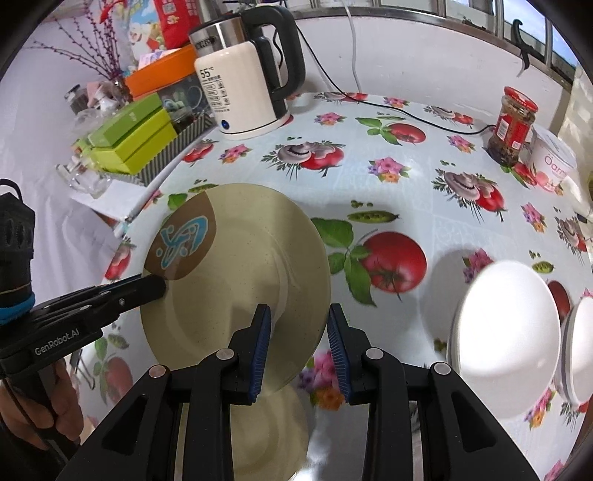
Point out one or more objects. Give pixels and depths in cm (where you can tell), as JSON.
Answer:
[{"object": "red-lidded jar", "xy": [512, 126]}, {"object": "beige plate", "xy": [241, 274], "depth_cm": 14.3}, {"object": "cream kettle", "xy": [241, 81], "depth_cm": 28.0}, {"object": "yogurt cup", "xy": [552, 163]}]

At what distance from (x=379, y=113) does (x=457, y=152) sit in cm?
16.7

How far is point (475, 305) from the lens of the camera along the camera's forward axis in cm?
10.4

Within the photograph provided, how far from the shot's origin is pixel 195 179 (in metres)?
0.335

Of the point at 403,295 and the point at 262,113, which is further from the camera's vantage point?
the point at 262,113

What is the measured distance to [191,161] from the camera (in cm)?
37.2

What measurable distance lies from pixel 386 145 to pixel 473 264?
8.37 inches

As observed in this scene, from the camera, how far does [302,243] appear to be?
132 mm

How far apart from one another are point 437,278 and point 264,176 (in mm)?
250

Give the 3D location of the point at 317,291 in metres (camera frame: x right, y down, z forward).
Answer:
(0.011, 0.021, 0.119)

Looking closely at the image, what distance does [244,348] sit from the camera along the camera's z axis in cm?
8.3

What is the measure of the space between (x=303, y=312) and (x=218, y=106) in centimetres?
37.5

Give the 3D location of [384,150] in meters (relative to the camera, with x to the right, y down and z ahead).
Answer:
(0.130, -0.150, 0.293)

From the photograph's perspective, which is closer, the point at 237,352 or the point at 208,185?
the point at 237,352

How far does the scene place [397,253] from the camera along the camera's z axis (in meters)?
0.209

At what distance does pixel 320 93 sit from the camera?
436mm

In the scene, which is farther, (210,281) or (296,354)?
(210,281)

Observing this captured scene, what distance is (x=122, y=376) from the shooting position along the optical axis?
0.188m
